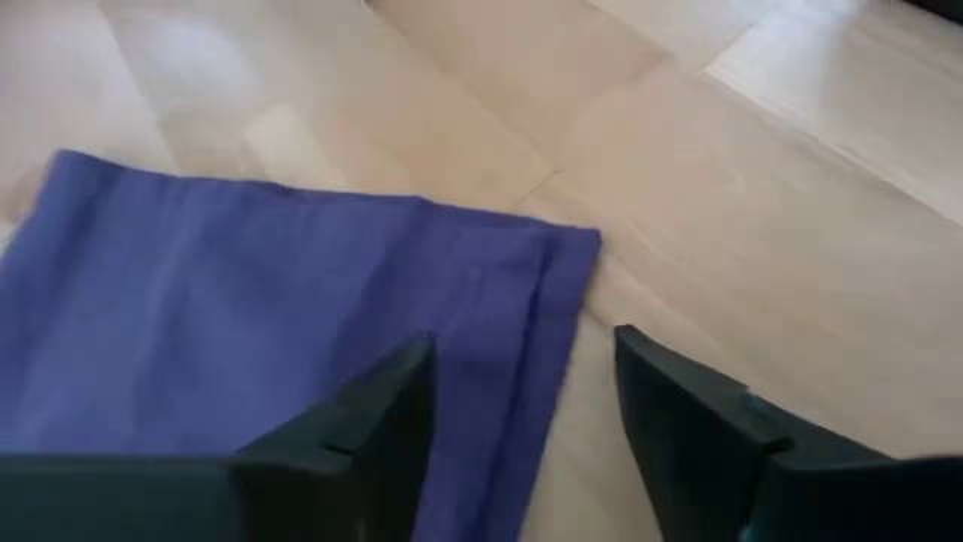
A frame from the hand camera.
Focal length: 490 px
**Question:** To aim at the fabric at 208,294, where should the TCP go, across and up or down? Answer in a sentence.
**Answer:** In the wrist camera view, aligning the jaws with the fabric at 208,294 takes a move of 3.7 inches to the left and 0.0 inches up.

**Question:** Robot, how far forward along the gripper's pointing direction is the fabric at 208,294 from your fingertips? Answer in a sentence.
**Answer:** Depth-wise, along the approach, the fabric at 208,294 lies in front of the fingers by 1.5 inches.

